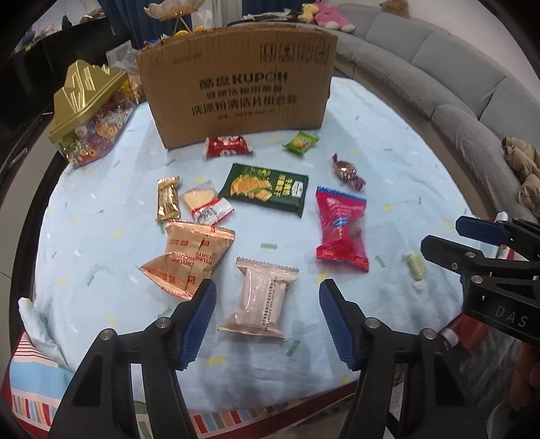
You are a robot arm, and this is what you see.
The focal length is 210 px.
The copper foil biscuit bag seen at (189,260) is it farther from camera than the small red packet seen at (229,146)? True or false?
Answer:
false
The little green sachet seen at (300,144) is it farther from camera than the pale pink sealed biscuit packet seen at (261,300)? True or false?
Answer:
true
The red crinkled sweet pouch seen at (341,230) is it farther from camera than the dark red twisted candy seen at (347,170)? True or false?
Answer:
false
Depth estimate for the dark green cracker pack seen at (265,188), please.
Answer:
The camera is 20.7 cm from the dark green cracker pack seen at (265,188).
How far back from the lens is the gold bar wrapper seen at (168,199)?
Answer:
20.8 cm, roughly.
Could you tell me how far apart the red crinkled sweet pouch seen at (341,230) and the gold bar wrapper seen at (168,199) really are?
Answer:
About 17.9 cm.
